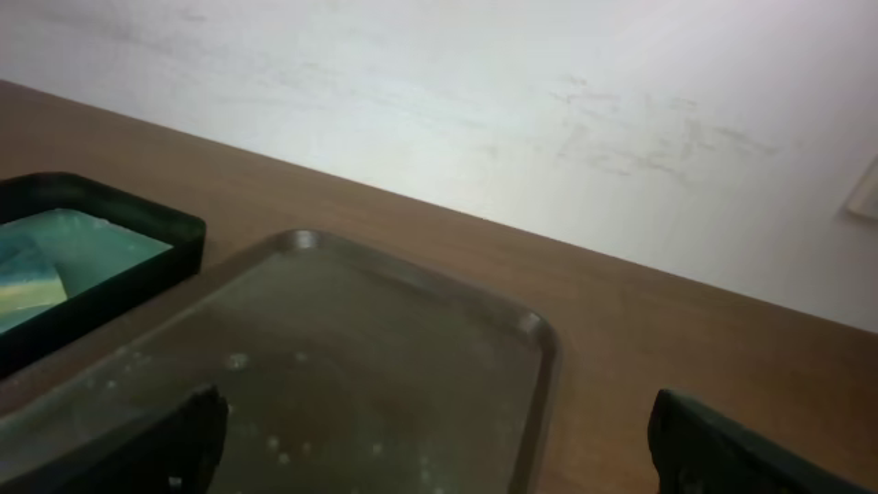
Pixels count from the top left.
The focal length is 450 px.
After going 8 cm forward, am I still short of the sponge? yes
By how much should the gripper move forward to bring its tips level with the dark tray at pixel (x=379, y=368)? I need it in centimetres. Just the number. 19.8
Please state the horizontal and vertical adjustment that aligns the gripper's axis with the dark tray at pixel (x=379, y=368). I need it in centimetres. left 4.4, down 15.5
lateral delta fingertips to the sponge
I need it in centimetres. left 28.6
